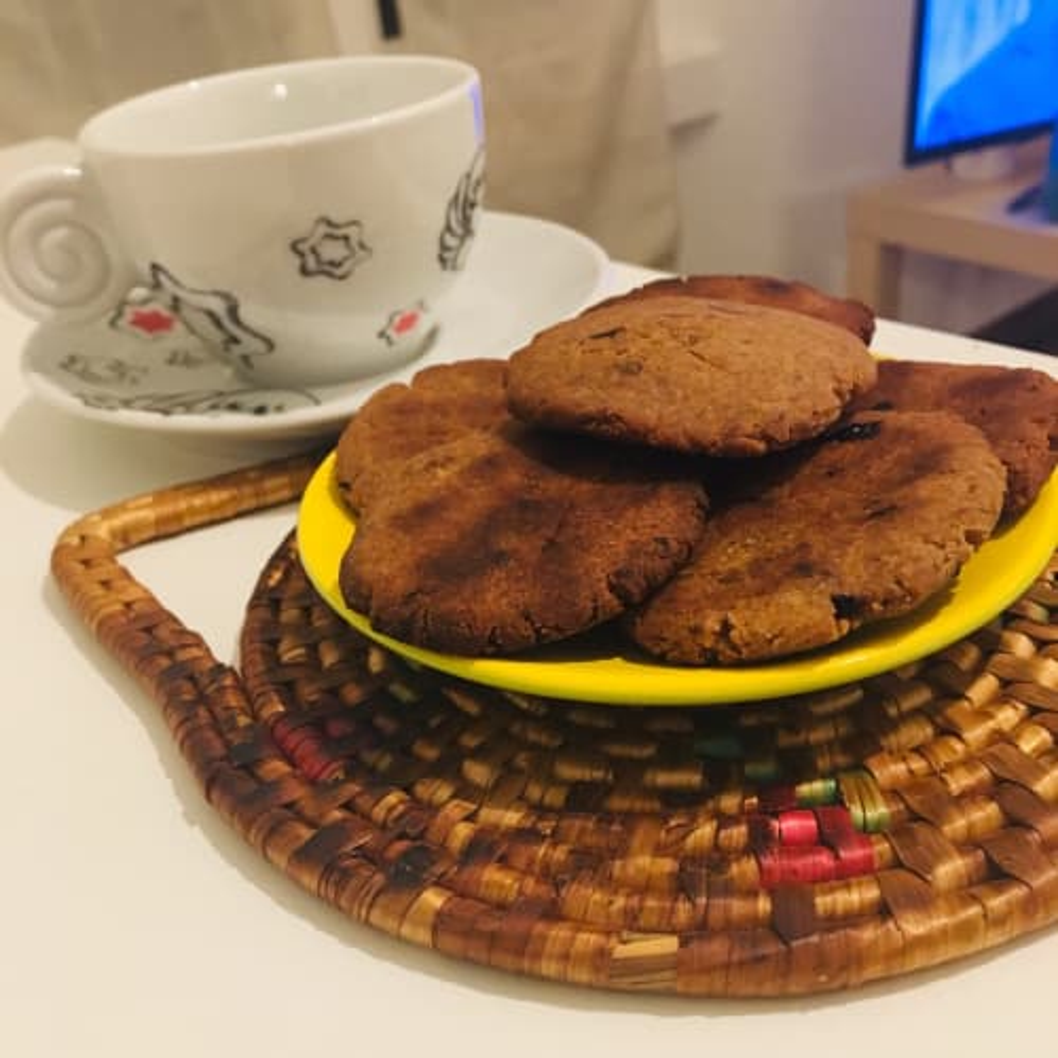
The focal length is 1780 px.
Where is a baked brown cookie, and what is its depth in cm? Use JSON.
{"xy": [830, 540], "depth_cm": 32.8}
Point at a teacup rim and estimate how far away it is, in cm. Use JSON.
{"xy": [267, 142], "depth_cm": 40.7}
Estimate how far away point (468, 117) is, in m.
0.44
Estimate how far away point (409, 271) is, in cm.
44.4
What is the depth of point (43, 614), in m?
0.40
